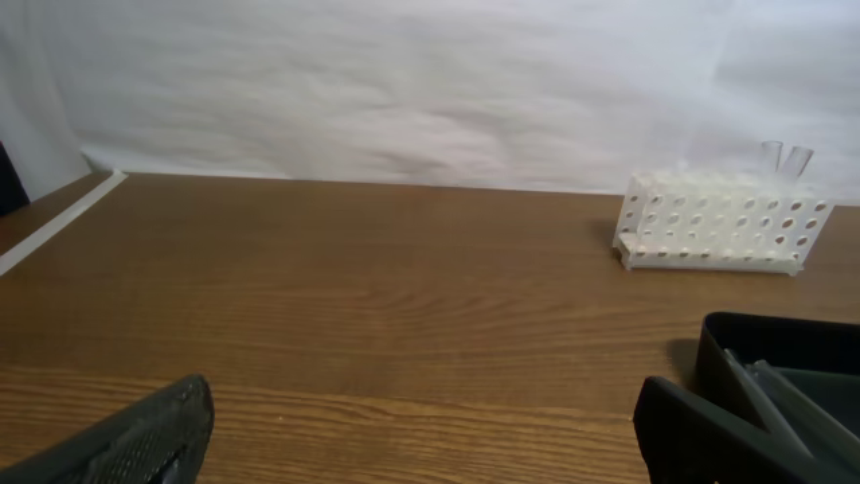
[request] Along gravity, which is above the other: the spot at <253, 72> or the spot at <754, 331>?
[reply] spot at <253, 72>
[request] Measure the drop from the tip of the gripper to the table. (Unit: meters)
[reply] 0.175
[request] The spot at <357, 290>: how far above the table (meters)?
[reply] 0.000
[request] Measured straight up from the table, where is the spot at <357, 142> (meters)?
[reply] 0.058
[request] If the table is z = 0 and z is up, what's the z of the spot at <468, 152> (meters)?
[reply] 0.049
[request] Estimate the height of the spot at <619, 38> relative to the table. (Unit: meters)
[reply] 0.201
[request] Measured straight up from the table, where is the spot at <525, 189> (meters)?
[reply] 0.000
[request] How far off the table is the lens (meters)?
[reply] 0.256
